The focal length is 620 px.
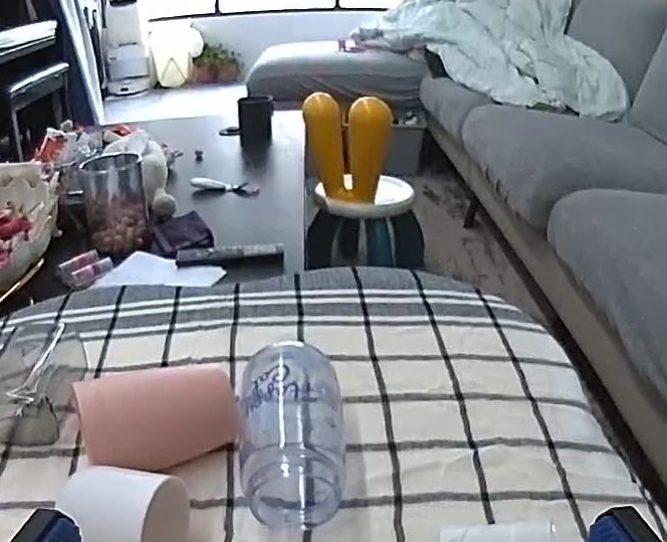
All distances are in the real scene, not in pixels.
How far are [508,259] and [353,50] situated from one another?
1430 mm

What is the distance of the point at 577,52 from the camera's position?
2075 mm

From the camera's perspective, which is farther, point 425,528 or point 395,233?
point 395,233

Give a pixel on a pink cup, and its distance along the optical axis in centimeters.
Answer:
[156, 416], 38.5 centimeters

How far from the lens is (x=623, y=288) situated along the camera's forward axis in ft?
3.001

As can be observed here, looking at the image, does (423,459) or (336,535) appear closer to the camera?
(336,535)

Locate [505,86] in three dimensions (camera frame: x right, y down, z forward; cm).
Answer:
(56.4, -61.6, 193.4)

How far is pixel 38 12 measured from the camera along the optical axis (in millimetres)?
3047

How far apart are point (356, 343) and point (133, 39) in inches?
181.94

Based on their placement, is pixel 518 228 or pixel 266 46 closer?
pixel 518 228

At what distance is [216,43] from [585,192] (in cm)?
404.6

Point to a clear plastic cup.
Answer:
(291,437)

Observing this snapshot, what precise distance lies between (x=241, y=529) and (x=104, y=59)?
15.712ft

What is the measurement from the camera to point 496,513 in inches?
14.65

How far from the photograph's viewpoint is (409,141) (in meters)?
2.459

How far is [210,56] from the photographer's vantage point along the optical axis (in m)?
4.603

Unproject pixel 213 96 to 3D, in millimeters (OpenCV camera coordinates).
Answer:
(-823, -1222, 4127)

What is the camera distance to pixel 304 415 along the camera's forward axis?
0.373 metres

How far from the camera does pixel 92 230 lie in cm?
91.5
